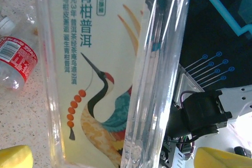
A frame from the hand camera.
Projected onto the approach axis, the distance from the fingertips to the red-labelled cola bottle at x=6, y=61 comes to 143 mm.
For the fingers to line up with the red-labelled cola bottle at x=6, y=61, the hand should shift 137 mm left.
